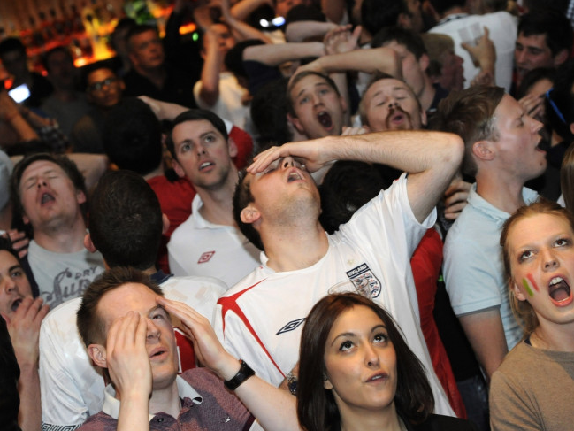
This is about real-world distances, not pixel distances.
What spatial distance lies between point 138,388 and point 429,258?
1330 millimetres

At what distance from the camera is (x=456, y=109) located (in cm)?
361

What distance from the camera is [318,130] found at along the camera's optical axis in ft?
14.6

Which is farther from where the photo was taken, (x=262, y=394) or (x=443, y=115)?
(x=443, y=115)

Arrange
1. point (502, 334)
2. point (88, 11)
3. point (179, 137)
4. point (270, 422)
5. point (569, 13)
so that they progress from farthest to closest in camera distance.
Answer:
point (88, 11), point (569, 13), point (179, 137), point (502, 334), point (270, 422)

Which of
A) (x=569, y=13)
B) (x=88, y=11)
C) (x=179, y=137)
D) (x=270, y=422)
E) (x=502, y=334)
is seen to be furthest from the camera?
(x=88, y=11)

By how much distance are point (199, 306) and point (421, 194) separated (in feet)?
3.13

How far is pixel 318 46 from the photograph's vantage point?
531 cm

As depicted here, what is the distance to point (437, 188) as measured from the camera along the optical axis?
2963 mm

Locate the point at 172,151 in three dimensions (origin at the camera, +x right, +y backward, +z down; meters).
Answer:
(-0.59, -4.27, -0.33)

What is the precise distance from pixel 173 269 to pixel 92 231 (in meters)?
0.67

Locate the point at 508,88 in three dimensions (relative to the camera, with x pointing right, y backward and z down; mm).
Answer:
(1488, -5527, -854)

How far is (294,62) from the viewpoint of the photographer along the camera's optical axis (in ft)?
18.1

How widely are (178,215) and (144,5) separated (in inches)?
207

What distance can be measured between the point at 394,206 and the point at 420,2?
14.3ft

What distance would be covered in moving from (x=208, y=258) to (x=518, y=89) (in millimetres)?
2186

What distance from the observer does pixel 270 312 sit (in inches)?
112

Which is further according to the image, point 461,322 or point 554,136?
point 554,136

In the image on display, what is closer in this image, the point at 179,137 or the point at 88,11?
the point at 179,137

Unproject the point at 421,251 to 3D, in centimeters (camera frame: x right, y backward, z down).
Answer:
(53, -325, 14)

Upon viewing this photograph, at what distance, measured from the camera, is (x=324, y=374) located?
254 cm

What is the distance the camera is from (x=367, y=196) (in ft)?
10.9

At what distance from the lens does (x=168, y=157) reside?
497 centimetres
